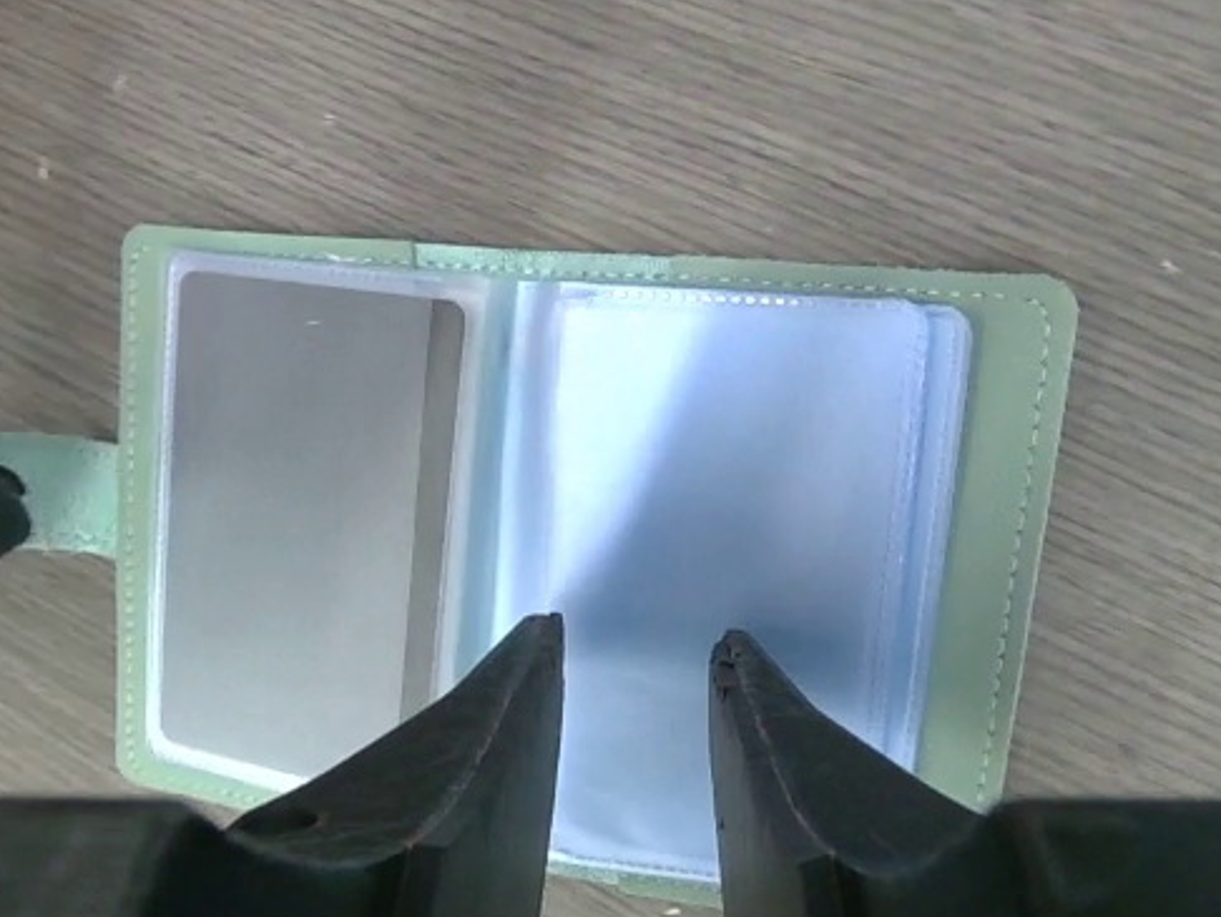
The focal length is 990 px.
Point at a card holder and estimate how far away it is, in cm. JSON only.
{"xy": [398, 445], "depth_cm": 16.7}
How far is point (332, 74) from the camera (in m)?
0.163
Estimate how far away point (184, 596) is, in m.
0.183
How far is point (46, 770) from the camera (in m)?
0.200
